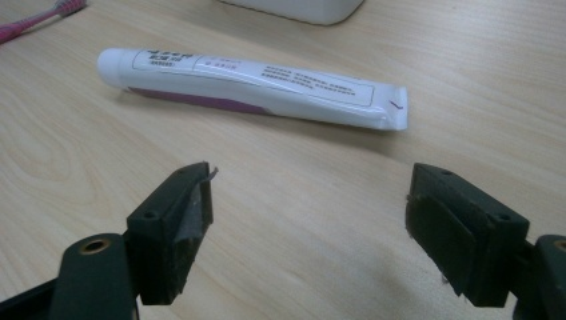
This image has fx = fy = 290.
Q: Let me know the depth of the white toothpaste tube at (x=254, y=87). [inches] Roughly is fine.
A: 6 inches.
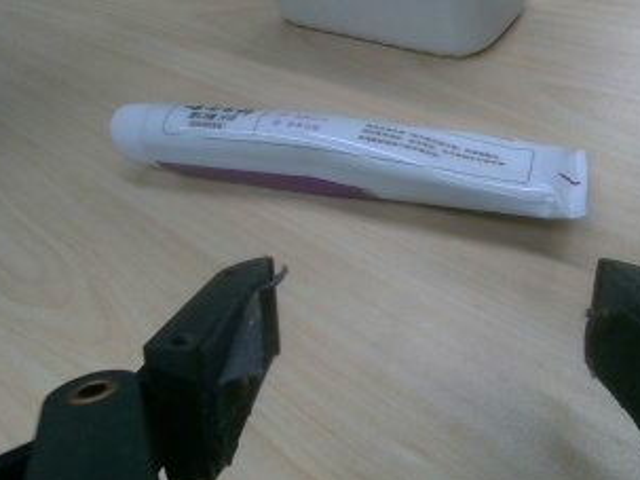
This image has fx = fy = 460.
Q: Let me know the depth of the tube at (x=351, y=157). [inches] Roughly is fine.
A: 7 inches.
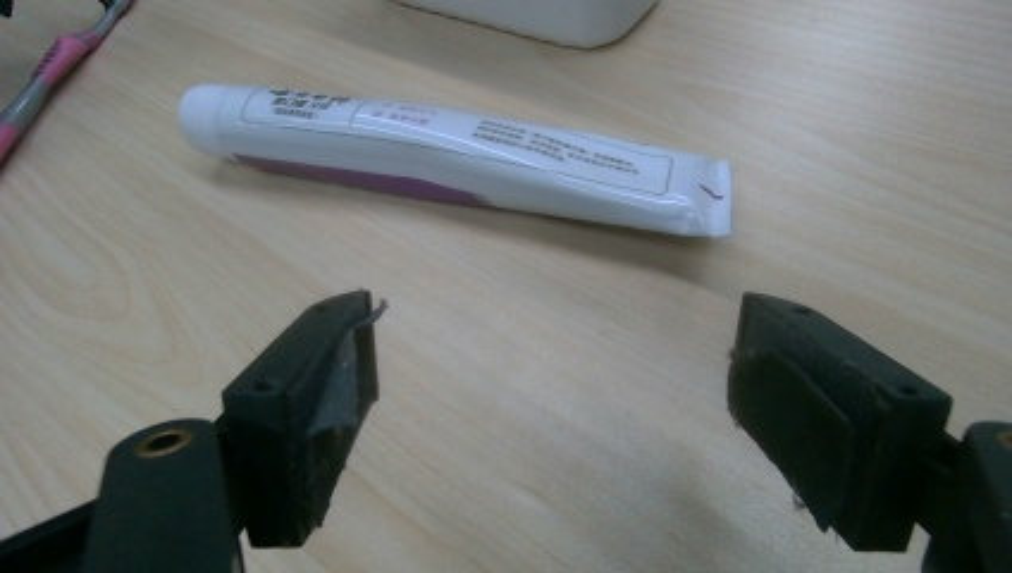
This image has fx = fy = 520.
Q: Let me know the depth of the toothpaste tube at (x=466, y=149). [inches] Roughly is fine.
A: 6 inches.
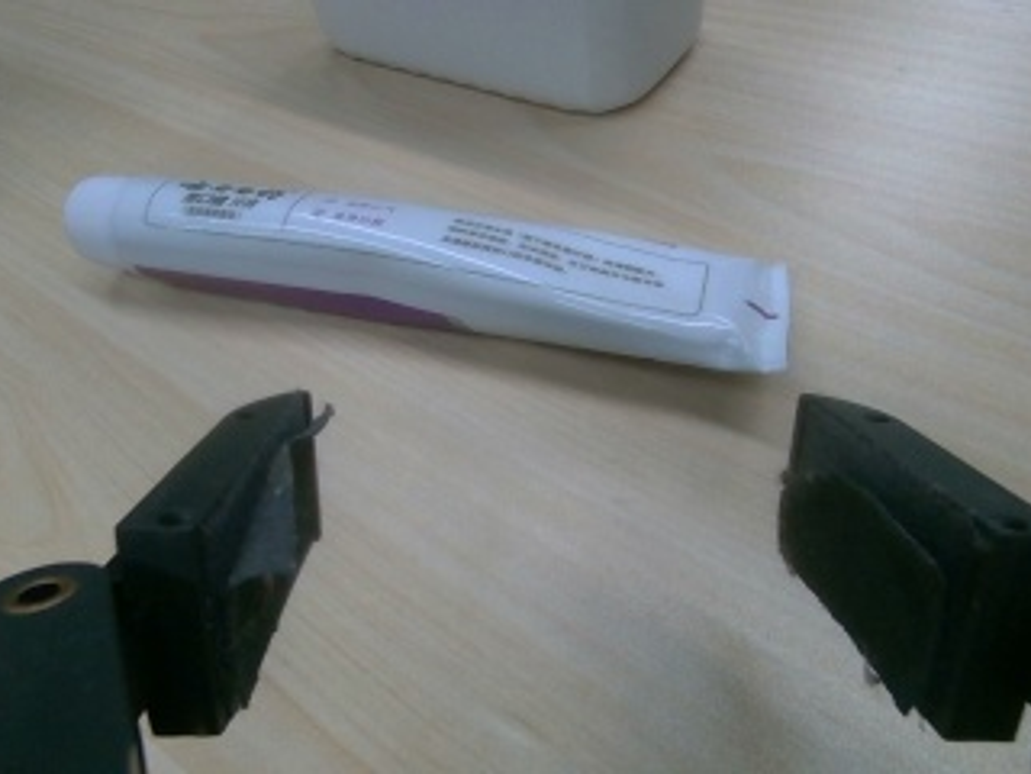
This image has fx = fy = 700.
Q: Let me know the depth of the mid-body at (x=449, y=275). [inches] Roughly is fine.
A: 7 inches.
